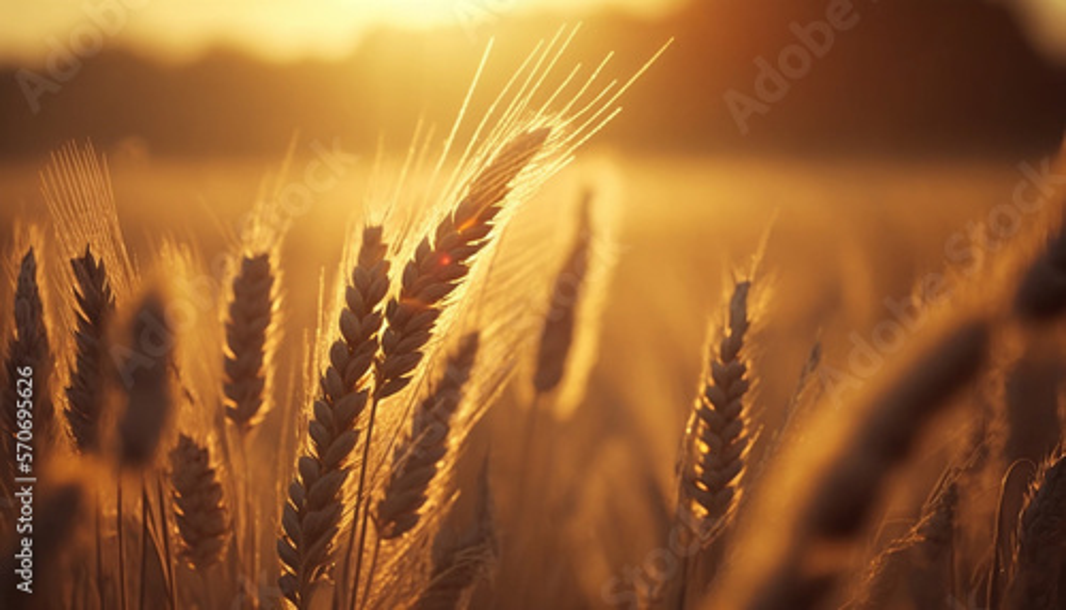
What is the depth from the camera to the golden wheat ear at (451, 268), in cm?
65.0
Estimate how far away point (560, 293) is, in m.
0.929
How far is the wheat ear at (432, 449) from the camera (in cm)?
69.4
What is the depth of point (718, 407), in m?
0.711
